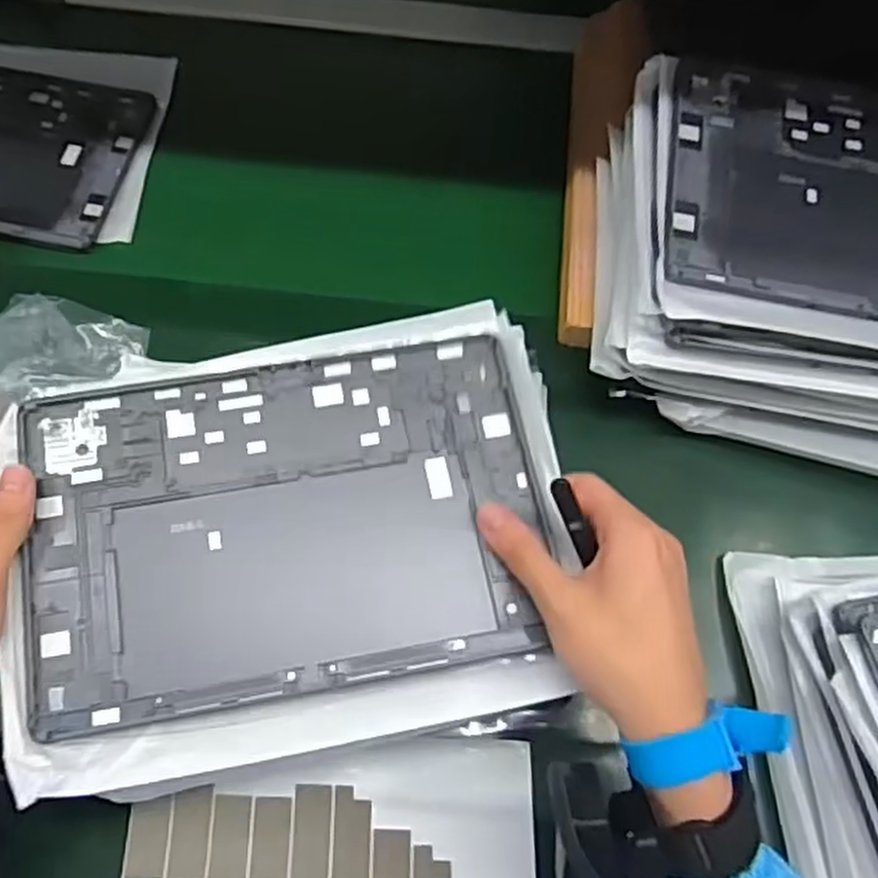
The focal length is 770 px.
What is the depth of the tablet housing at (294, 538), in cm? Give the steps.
Edges: (19, 579), (548, 498)
Real size ~ 26.8 cm
Size in pixels = sqrt((548 - 19)**2 + (579 - 498)**2) = 535 px
Depth = focal length * real size / size in pixels = 770 * 26.8 / 535 = 38.6 cm
